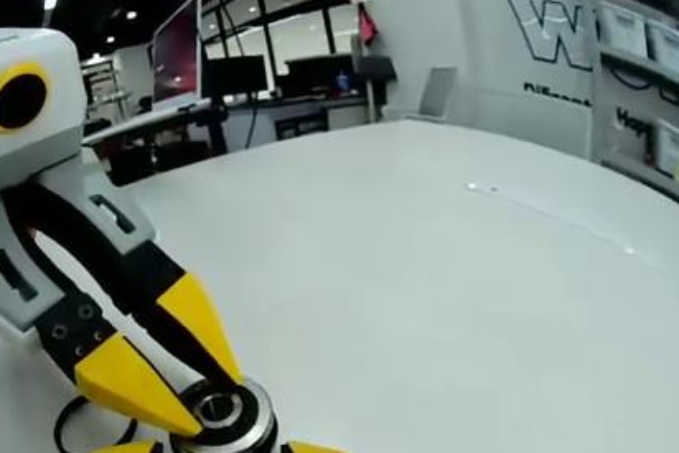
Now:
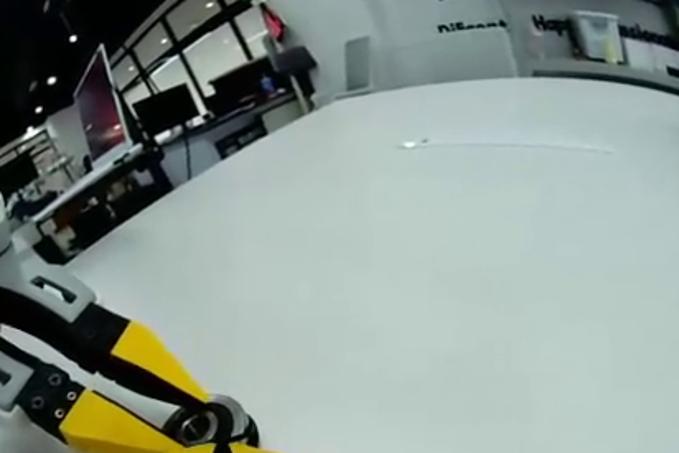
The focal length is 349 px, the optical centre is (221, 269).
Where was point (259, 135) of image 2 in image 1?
[321, 128]
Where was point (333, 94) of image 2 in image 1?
[404, 112]
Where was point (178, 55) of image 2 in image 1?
[263, 26]
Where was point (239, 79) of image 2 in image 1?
[316, 68]
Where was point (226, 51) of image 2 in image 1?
[310, 38]
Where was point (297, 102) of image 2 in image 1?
[366, 108]
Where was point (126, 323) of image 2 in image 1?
[181, 273]
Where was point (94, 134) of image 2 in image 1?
[162, 77]
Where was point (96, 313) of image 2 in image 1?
[152, 253]
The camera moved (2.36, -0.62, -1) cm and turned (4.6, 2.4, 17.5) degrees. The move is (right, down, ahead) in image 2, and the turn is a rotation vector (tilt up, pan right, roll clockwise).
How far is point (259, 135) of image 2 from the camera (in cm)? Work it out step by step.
Match in image 1: (321, 128)
Lens distortion: too large to triangulate
Depth ≈ 219.0 cm
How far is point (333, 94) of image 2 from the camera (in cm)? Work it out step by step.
Match in image 1: (404, 112)
Lens distortion: too large to triangulate
Depth ≈ 215.8 cm
